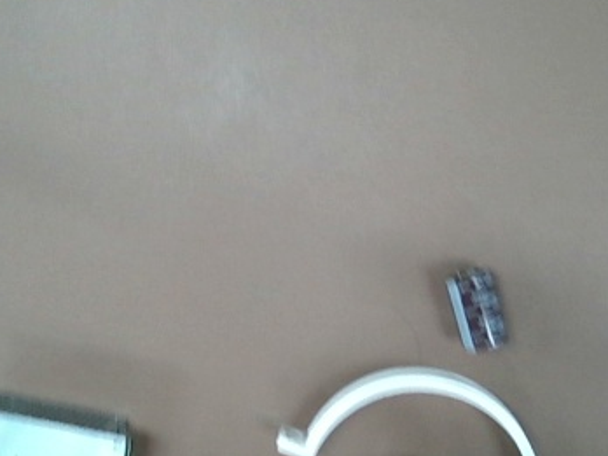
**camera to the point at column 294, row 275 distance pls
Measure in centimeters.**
46.1

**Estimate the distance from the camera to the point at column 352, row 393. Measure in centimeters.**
44.3

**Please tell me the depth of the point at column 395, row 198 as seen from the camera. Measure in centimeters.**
44.9

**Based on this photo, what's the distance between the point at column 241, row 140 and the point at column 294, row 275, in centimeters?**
9.7

